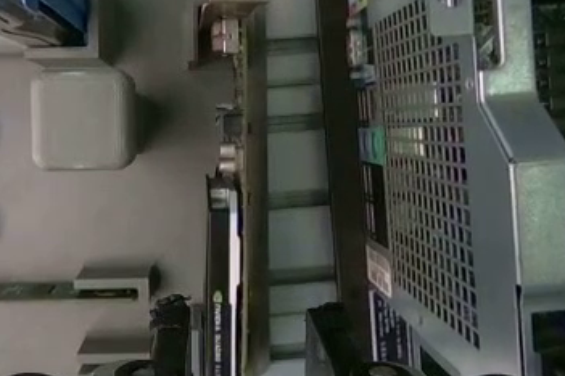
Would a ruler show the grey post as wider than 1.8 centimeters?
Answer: Yes
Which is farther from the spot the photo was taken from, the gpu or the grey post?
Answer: The gpu
